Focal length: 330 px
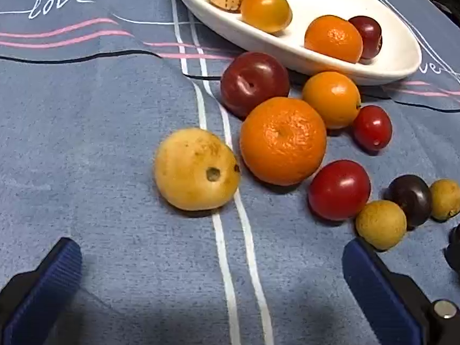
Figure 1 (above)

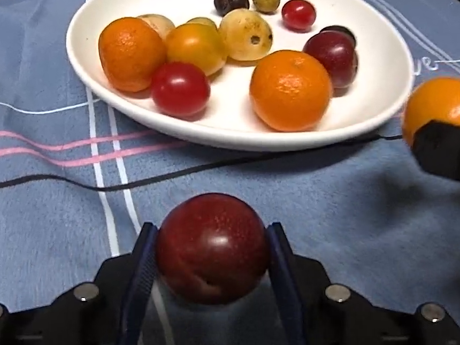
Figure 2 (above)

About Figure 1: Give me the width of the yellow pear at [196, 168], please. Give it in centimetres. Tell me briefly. It measures about 3.7 cm.
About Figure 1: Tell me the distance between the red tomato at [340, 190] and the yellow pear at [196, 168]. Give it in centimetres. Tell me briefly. Around 7.0 cm.
